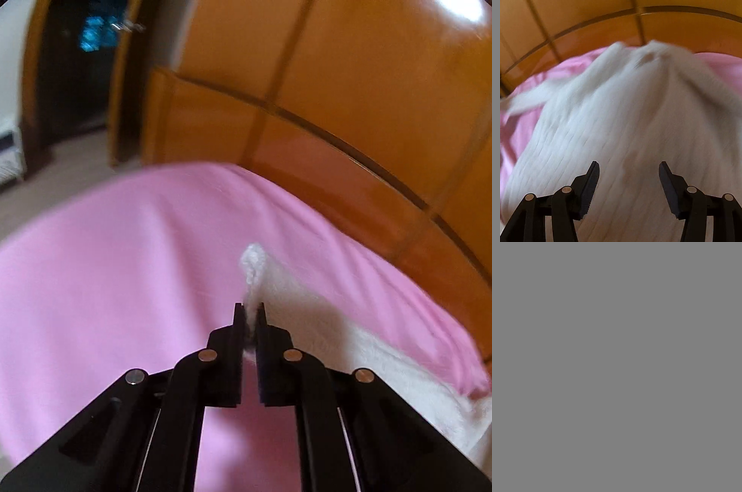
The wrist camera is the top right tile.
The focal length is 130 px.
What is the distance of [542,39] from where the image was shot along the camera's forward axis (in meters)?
0.386

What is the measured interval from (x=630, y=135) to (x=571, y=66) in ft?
1.118

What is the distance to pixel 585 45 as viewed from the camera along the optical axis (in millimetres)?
390

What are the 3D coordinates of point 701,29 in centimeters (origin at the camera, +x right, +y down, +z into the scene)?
(20.4, -24.7, 23.2)

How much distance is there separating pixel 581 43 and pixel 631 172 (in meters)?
0.442

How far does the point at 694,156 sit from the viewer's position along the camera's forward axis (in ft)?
0.390

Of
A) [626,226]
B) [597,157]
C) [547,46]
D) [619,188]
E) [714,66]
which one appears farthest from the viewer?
[547,46]

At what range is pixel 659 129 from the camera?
5.66 inches

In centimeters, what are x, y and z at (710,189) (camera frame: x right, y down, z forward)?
(8.8, 6.5, 9.3)

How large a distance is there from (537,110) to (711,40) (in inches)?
19.53

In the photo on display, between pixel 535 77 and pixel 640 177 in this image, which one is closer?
pixel 640 177

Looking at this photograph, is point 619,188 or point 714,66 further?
point 714,66

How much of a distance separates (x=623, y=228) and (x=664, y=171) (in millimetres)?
70

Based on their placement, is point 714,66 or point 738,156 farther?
point 714,66

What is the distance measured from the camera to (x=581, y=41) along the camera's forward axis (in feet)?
1.250

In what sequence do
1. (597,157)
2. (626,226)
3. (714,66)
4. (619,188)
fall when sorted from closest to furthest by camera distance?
(626,226) → (619,188) → (597,157) → (714,66)

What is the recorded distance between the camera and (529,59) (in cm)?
48.6

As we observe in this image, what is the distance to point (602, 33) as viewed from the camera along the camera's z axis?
0.342 m

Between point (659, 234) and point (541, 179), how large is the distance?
0.174 metres

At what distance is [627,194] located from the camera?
0.380 feet

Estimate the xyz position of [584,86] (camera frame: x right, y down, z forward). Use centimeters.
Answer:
(-6.2, -5.9, 21.2)

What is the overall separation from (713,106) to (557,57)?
55.6 centimetres

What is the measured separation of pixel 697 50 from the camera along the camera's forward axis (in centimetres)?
28.6
